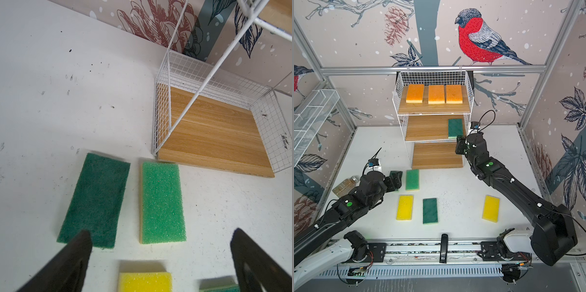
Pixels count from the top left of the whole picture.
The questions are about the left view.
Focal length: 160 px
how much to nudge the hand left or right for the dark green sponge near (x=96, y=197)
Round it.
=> 0.09 metres to the left, approximately.
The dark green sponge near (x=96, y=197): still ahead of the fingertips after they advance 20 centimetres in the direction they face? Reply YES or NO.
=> NO.
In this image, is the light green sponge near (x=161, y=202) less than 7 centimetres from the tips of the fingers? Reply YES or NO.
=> NO.
